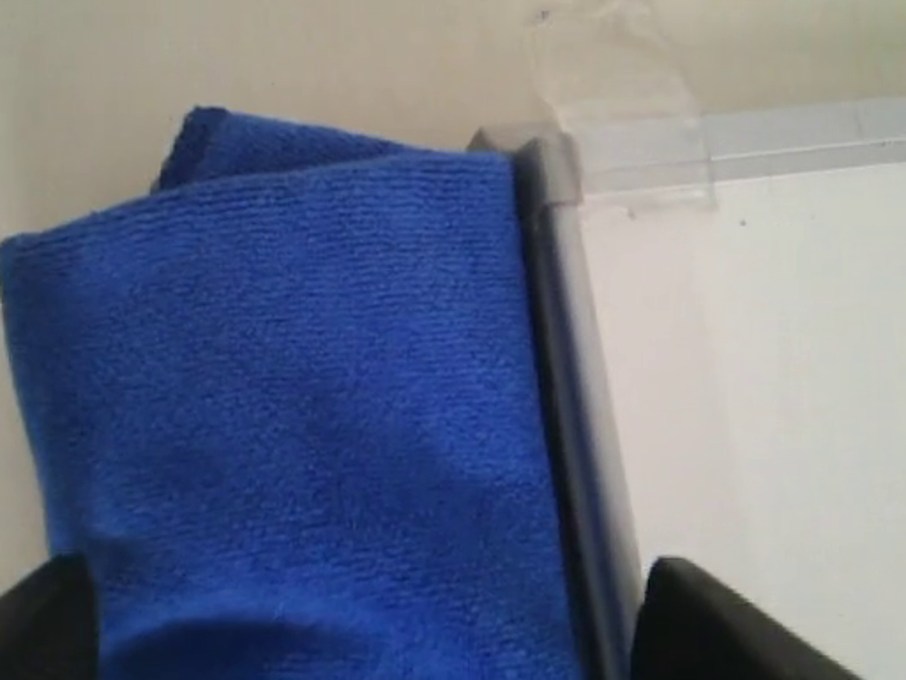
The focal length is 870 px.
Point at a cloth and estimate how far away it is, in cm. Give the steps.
Location: (301, 528)
Edges: (48, 528), (548, 458)
Size in the image = √((548 - 48)² + (528 - 458)²) = 505 px
Physical size ≈ 7.2 cm
Distance from the camera = focal length × physical size / size in the image = 870 × 7.2 / 505 = 12.4 cm
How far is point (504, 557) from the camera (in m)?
0.120
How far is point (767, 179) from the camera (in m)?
0.167
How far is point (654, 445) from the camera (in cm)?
15.6
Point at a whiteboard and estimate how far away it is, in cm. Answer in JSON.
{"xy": [776, 387], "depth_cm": 16.2}
